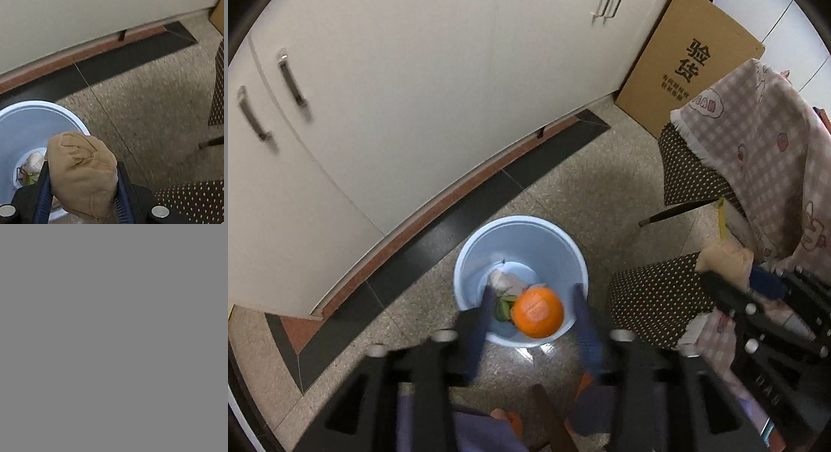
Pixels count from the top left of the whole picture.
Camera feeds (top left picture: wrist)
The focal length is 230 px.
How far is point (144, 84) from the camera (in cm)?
82.7
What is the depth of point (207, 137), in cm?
75.1
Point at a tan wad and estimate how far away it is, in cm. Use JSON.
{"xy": [83, 174], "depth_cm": 10.3}
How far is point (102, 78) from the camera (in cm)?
82.4
